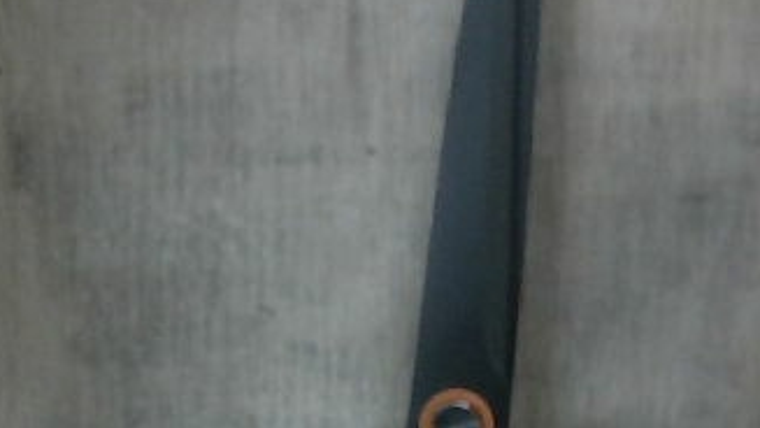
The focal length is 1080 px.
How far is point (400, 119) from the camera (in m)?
0.151
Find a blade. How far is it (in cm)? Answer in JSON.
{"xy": [472, 277], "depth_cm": 14.5}
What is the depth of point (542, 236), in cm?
15.1
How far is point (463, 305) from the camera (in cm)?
14.5
